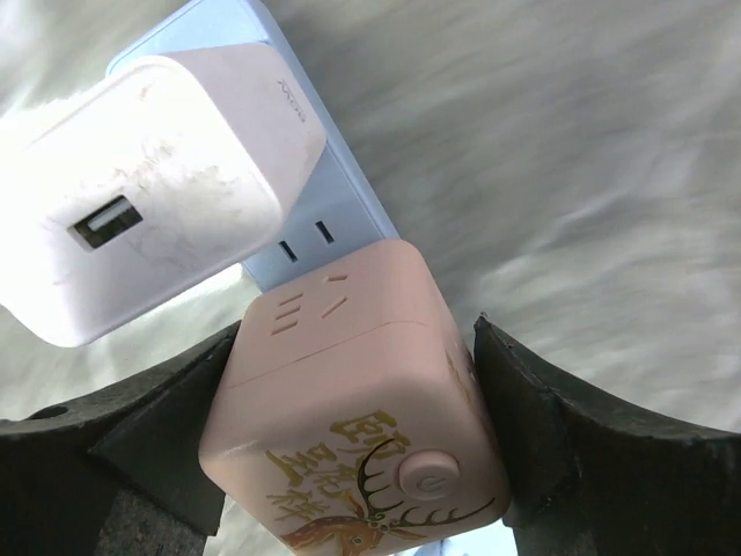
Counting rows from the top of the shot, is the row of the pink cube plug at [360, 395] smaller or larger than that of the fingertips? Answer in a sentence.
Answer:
The row number is larger for the pink cube plug at [360, 395].
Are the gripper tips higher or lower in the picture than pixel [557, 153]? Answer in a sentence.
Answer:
The gripper tips are lower in the picture.
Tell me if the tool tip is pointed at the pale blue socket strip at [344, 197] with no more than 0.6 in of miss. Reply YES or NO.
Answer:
NO.
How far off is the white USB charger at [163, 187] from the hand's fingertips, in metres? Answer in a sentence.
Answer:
The distance separating the white USB charger at [163, 187] from the fingertips is 0.088 m.
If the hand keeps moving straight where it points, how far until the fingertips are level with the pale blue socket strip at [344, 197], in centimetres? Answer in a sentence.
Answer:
The forward offset of the pale blue socket strip at [344, 197] from the gripper's fingertips along the gripper's pointing direction is 2.6 cm.
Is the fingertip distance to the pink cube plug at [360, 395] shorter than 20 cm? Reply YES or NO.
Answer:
YES.
